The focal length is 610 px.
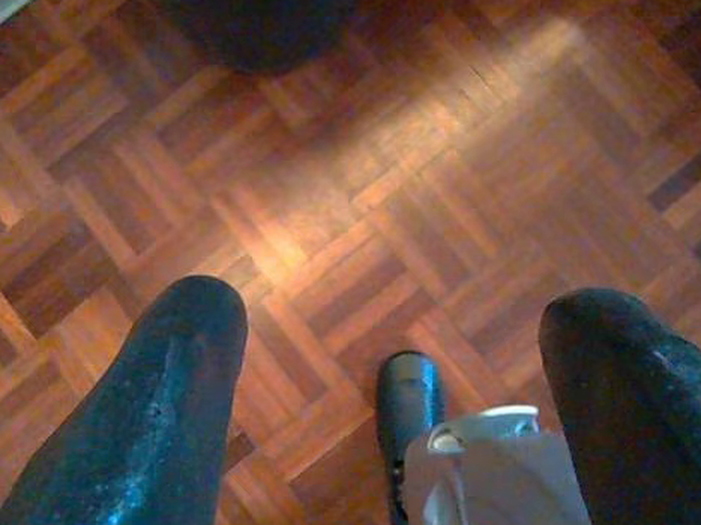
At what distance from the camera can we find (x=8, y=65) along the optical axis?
0.706m

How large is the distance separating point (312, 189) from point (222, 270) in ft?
0.436

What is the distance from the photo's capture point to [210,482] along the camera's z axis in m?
0.076

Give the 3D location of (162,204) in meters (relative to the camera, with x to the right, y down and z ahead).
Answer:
(-0.209, -0.064, 0.680)

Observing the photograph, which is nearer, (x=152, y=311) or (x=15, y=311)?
(x=152, y=311)

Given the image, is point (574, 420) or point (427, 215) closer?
point (574, 420)

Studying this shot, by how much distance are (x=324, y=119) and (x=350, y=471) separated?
0.384 metres

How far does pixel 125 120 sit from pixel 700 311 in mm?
665

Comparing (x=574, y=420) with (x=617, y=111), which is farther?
(x=617, y=111)

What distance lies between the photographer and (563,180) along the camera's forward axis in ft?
2.174

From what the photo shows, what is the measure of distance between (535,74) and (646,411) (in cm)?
66.7

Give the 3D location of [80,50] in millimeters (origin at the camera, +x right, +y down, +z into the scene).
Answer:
(-311, -244, 704)

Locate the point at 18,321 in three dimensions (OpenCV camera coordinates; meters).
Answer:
(-0.369, 0.066, 0.672)

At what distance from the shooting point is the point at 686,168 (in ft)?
2.165

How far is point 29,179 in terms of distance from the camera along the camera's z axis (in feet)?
2.266

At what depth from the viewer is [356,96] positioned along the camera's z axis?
682mm

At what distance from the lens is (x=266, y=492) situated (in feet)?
2.098

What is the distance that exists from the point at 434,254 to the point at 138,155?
0.348 metres

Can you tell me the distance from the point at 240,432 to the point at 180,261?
19.7 cm

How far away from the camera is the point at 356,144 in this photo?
676 mm

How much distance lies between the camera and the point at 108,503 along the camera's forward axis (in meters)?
0.055
